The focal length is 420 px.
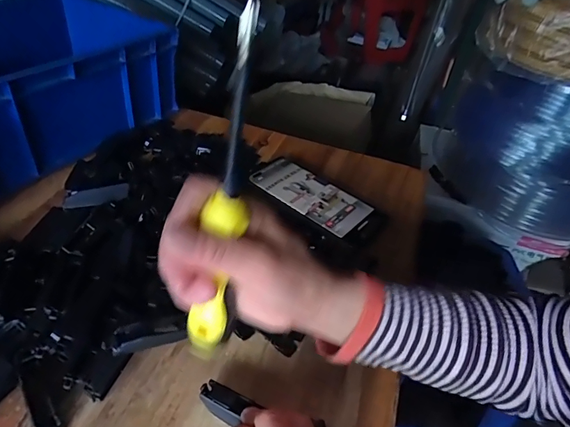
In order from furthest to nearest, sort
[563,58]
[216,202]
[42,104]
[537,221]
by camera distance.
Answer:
1. [537,221]
2. [563,58]
3. [42,104]
4. [216,202]

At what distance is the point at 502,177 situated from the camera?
0.875 m

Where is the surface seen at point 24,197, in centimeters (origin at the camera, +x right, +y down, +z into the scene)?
(-29.9, -1.8, 46.6)

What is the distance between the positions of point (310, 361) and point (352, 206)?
0.200 m

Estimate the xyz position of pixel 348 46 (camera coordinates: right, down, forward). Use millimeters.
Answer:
(370, -985, 2472)

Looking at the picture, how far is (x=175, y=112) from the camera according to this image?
2.076 feet

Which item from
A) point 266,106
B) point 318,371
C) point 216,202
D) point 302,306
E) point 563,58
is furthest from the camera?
point 266,106

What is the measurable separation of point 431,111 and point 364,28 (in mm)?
1442

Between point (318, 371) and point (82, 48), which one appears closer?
point (318, 371)

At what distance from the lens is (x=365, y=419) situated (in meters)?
0.314

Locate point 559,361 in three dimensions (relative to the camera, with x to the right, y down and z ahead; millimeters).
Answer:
(189, 103, 298)

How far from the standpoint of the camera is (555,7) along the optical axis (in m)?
0.722

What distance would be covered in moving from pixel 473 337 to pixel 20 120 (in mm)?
473

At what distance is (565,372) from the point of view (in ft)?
0.968

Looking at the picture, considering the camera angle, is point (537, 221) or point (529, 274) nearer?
point (537, 221)

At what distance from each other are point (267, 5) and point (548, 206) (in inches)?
53.53

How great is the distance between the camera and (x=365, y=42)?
2.431 metres

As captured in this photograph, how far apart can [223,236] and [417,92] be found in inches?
44.17

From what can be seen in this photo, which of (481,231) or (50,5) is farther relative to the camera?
(481,231)

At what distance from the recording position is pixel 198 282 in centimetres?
22.4

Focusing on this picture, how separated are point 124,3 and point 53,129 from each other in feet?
1.366

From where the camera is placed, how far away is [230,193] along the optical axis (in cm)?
22.1

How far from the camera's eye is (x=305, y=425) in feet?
0.824
